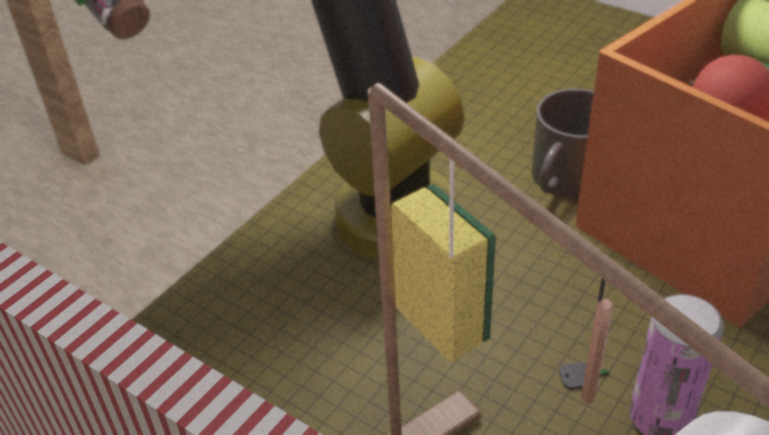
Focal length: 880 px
The key @ [575, 375] is further than the sponge @ [439, 278] by how much (mm)? Answer in JSON.
Answer:
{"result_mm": 269}
Determine whether the point at [762, 82] is positioned at a distance of less than 600 millimetres from the camera. Answer in JSON.
Answer:
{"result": false}
Please compare the can @ [673, 372] and the point at [676, 195] and say which is nearer to the camera. Answer in JSON.
Answer:
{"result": "can @ [673, 372]"}
Does the point at [198, 30] lie beyond 2000 millimetres of the camera? Answer in JSON.
Answer:
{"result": true}
I'd like to know which is nearer the camera: the point at [79, 103] or the point at [309, 207]. Answer in JSON.
Answer:
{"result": "point at [309, 207]"}
The point at [464, 421] — depth (mm)? Answer in JSON.
Answer:
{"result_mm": 768}
what is distance of the point at [469, 167] to the camera
[mm] Answer in JSON.
Answer:
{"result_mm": 450}
